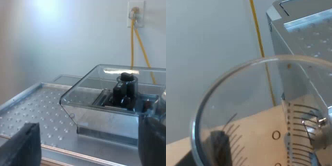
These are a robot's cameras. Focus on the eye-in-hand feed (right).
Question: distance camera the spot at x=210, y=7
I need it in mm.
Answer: 1010 mm

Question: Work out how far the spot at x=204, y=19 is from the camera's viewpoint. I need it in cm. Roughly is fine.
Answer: 103 cm

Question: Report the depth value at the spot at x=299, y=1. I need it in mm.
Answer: 376 mm

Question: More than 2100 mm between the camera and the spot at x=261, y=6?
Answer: nope

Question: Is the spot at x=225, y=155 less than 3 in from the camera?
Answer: nope

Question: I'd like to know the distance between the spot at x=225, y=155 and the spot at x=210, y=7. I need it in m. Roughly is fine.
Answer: 0.95 m

